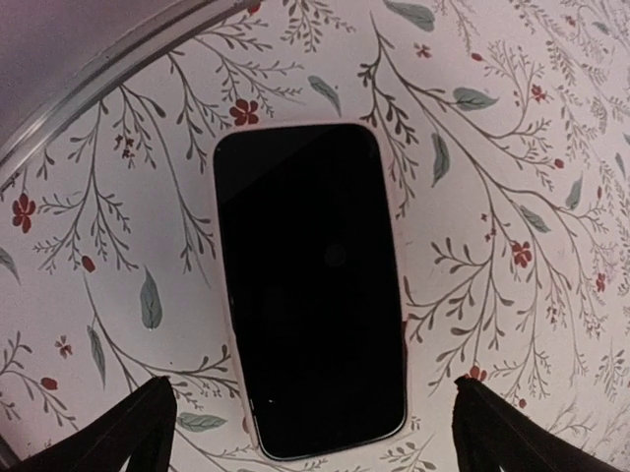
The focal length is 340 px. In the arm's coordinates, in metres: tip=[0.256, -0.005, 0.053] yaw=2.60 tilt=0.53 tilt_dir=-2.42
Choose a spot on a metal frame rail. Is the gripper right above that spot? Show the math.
Metal frame rail: pixel (89, 92)
Going straight down, the gripper lands at: (298, 362)
Gap right in the image ≈ -0.104 m
Gap up in the image ≈ 0.123 m
Image right, in the arm's axes = (cos(yaw), sin(yaw)) = (cos(2.60), sin(2.60)) = (-0.857, 0.516)
Image up, in the arm's axes = (-sin(yaw), cos(yaw)) = (-0.516, -0.857)
Move = gap right × image right + gap up × image up = -0.104 × (-0.857, 0.516) + 0.123 × (-0.516, -0.857) = (0.026, -0.159) m
Target = tip + move = (0.256, -0.005) + (0.026, -0.159) = (0.282, -0.164) m
Distance to move = √(0.026² + (-0.159)²) = 0.161 m
Lined up (within 0.02 m)? 0.161 ≥ 0.02, so no
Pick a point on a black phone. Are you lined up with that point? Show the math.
Black phone: pixel (309, 284)
Going straight down, the gripper lands at: (298, 362)
Gap right in the image ≈ 0.005 m
Gap up in the image ≈ 0.032 m
Image right, in the arm's axes = (cos(yaw), sin(yaw)) = (cos(2.60), sin(2.60)) = (-0.857, 0.516)
Image up, in the arm's axes = (-sin(yaw), cos(yaw)) = (-0.516, -0.857)
Move = gap right × image right + gap up × image up = 0.005 × (-0.857, 0.516) + 0.032 × (-0.516, -0.857) = (-0.021, -0.025) m
Target = tip + move = (0.256, -0.005) + (-0.021, -0.025) = (0.235, -0.030) m
Distance to move = √((-0.021)² + (-0.025)²) = 0.033 m
Lined up (within 0.02 m)? 0.033 ≥ 0.02, so no
